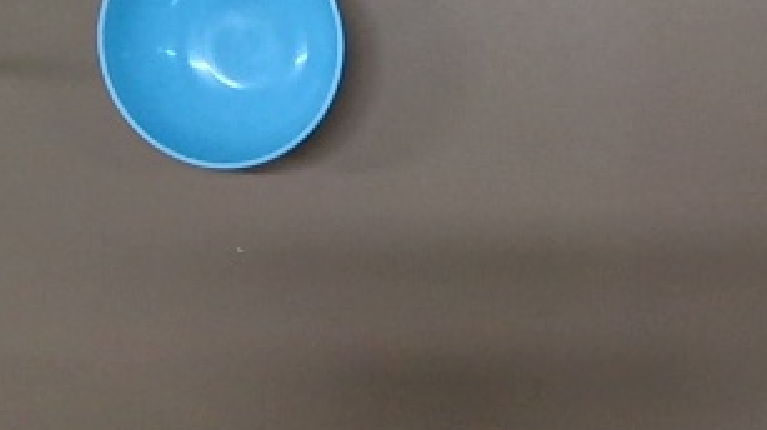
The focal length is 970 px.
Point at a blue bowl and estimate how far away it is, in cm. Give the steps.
Pixel: (221, 43)
Edges: (98, 43), (346, 43)
Span in the image = 346 - 98 = 248 px
True span ~ 13.6 cm
Distance from the camera = focal length * true span / span in the image = 970 * 13.6 / 248 = 53.2 cm
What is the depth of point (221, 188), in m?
0.58
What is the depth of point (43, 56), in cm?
57.6
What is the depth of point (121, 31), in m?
0.53
